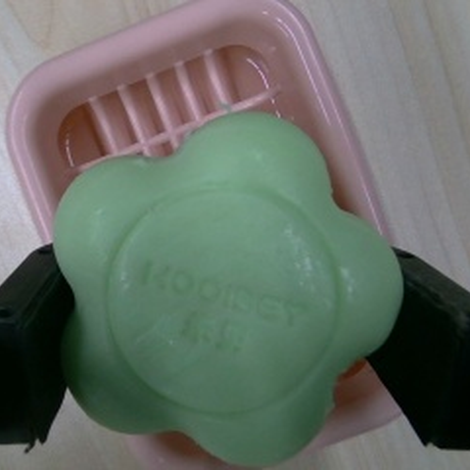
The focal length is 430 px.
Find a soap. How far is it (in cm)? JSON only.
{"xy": [235, 279], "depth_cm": 6.8}
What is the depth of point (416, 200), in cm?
13.8
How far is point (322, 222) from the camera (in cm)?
6.9
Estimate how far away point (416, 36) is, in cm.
13.4
